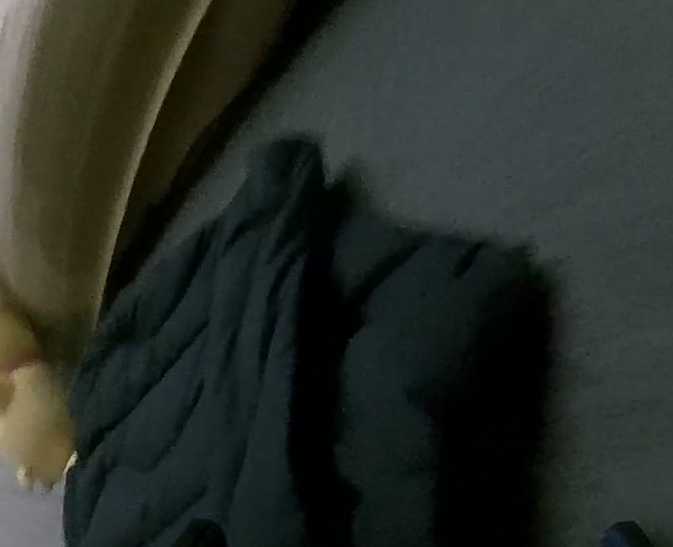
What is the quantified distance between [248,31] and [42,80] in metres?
0.233

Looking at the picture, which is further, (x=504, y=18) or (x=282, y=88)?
(x=282, y=88)

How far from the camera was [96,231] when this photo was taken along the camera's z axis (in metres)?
0.630

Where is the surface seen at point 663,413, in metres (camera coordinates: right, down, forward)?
(0.093, 0.037, 0.119)

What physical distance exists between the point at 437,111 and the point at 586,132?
3.93 inches

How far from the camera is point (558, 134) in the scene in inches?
7.49

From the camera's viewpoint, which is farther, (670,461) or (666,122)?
(666,122)

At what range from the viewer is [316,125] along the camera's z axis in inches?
14.99

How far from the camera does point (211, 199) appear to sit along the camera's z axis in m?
0.525

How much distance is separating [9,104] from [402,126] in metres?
0.511

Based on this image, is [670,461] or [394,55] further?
[394,55]

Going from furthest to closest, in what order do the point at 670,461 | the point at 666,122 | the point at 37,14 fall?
the point at 37,14, the point at 666,122, the point at 670,461

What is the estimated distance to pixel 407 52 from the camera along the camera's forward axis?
31.6cm

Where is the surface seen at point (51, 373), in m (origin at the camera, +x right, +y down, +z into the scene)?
(-0.453, 0.133, 0.703)

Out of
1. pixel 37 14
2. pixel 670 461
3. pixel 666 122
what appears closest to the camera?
pixel 670 461

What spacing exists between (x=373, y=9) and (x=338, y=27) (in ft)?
0.169

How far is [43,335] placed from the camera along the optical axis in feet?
2.565

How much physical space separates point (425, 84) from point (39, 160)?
0.489 metres

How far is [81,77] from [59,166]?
12.6 centimetres

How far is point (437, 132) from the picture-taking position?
0.837 ft

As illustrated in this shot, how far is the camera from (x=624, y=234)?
0.151 meters

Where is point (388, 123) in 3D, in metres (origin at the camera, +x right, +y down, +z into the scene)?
(0.029, -0.091, 0.296)

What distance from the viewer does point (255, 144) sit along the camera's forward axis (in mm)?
479
